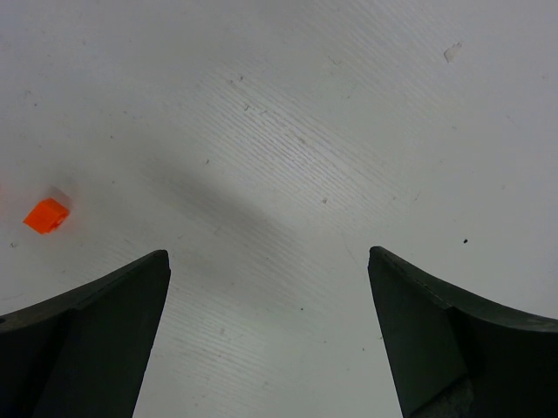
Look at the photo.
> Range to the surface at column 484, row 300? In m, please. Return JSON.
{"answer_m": 0.086}
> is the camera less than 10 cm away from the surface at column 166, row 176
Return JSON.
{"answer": false}
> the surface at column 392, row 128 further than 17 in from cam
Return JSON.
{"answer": false}
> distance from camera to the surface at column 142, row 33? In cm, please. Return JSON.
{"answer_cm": 20.8}
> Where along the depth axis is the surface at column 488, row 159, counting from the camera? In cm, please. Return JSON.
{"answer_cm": 27.4}
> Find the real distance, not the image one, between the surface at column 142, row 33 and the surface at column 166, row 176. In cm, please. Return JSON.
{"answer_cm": 8.8}
